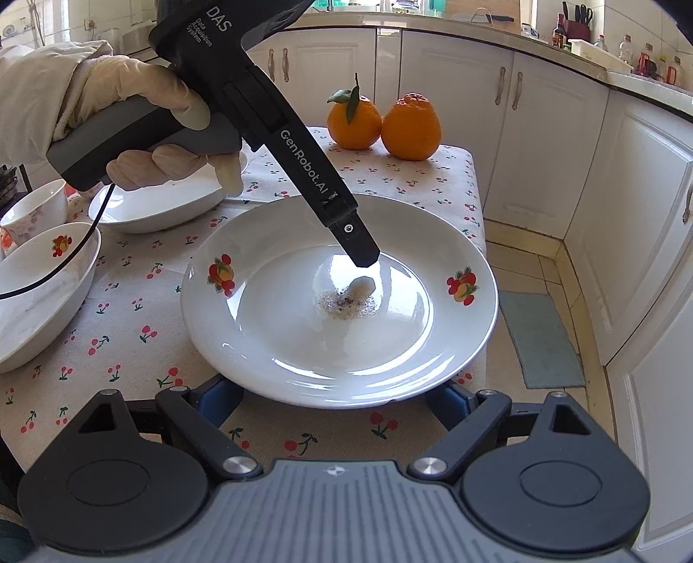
<question>How far back from the lens is the spot at pixel 131,351? No need to be exact.</question>
<answer>172 mm</answer>
<question>How far back from the lens is the spot at pixel 579,258? No need to be exact.</question>
<answer>924 mm</answer>
<question>How far back from the lens is the spot at pixel 507,239? No need to be exact.</question>
<answer>1180 mm</answer>
<question>How far back from the lens is the spot at pixel 419,164? No need to be exact.</question>
<answer>391 mm</answer>
<question>How far back from the lens is the spot at pixel 132,333? No need to be exact.</question>
<answer>182 mm</answer>
<question>How far back from the lens is the spot at pixel 309,191? No need to be exact.</question>
<answer>148 mm</answer>
<question>Estimate the distance that separates the spot at pixel 579,258 and the spot at pixel 131,351. No need to be exact.</question>
<answer>1277 mm</answer>
